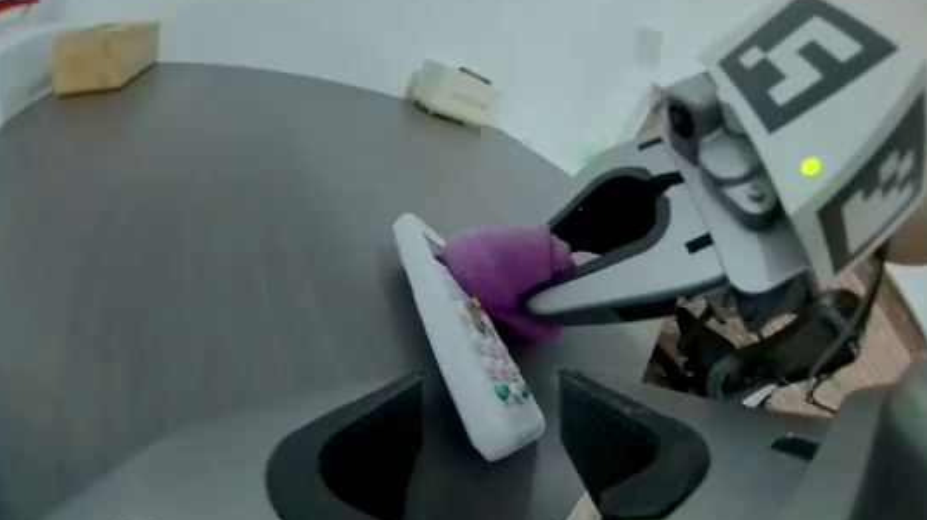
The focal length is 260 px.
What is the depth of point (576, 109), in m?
1.193
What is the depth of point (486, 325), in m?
0.120
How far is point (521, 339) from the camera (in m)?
0.149
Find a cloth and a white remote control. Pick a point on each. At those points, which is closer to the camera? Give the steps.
Cloth: at (493, 263), depth ≈ 12.9 cm
White remote control: at (502, 417), depth ≈ 7.8 cm
Depths: 7.8 < 12.9
Answer: white remote control
